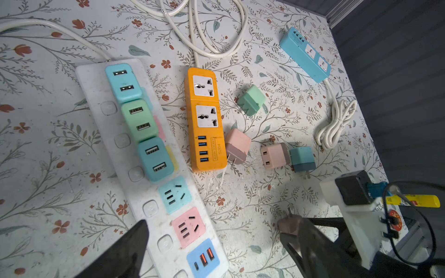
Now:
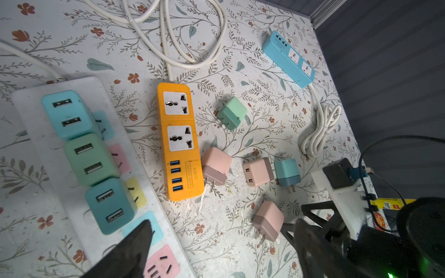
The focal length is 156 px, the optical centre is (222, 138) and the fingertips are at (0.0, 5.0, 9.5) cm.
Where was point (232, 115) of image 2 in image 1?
[252, 101]
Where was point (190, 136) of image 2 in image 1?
[215, 115]
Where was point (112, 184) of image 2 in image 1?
[157, 141]
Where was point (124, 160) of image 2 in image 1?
[160, 130]
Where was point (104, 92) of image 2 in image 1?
[144, 72]
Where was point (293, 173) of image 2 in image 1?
[309, 160]
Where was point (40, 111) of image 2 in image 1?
[97, 82]
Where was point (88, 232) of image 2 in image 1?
[132, 185]
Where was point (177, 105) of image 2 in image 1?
[204, 88]
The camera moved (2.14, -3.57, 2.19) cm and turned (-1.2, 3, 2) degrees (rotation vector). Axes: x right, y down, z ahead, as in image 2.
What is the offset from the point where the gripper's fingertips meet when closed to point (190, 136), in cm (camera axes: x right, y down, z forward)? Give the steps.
Same point in image 1: (215, 115)
Lens distortion: small, but non-square pixels can throw off triangulation
Depth ≈ 22.9 cm
Right of the camera = (x - centre x) * depth / focal length = (190 - 222) * 22.9 / 156 = -4.7 cm
Down from the camera = (y - centre y) * depth / focal length = (136 - 138) * 22.9 / 156 = -0.3 cm
From the fingertips = (right, down, depth) - fingertips = (-4.7, -0.3, 22.9) - (0.0, 5.0, 9.5) = (-4.7, -5.3, 13.4) cm
Between the fingers? no
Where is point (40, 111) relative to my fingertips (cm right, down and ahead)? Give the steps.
Same point in image 1: (97, 82)
Lens distortion: small
Without the rotation = (97, 82) rotated by (1.2, -3, -2) degrees = (80, 80)
Disparity in x = 80 - 40 = 40 px
Pixels from centre = 80 - 222 = -142 px
Depth = (focal length * move right - pixels from centre * move ahead) / disparity = (156 * 2.14 - (-142) * 2.19) / 40 = (333.84 - (-310.98)) / 40 = 644.82 / 40 = 16.1 cm
Right of the camera = (x - centre x) * depth / focal length = (40 - 222) * 16.1 / 156 = -18.8 cm
Down from the camera = (y - centre y) * depth / focal length = (111 - 138) * 16.1 / 156 = -2.8 cm
From the fingertips = (right, down, depth) - fingertips = (-18.8, -2.8, 16.1) - (0.0, 5.0, 9.5) = (-18.8, -7.8, 6.6) cm
Between the fingers? no
